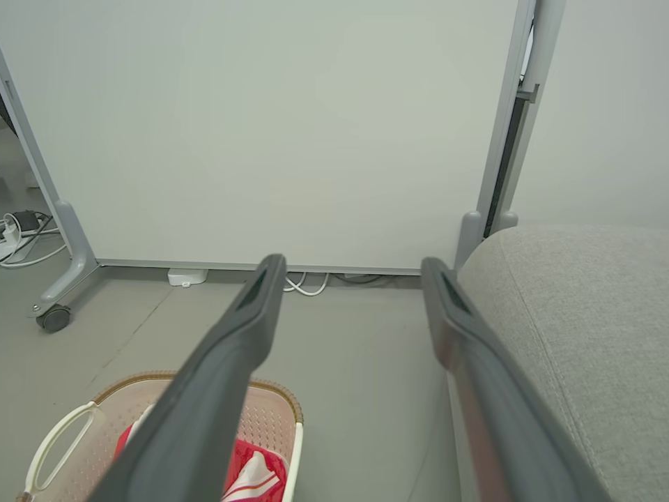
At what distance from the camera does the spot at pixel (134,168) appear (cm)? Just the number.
75.3
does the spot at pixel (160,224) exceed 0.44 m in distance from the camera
Yes
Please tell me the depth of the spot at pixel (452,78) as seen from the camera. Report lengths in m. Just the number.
0.594
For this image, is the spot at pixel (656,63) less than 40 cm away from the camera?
No
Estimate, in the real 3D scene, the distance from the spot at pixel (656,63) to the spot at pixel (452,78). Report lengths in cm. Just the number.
35.5
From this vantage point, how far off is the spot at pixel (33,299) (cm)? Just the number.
89.4
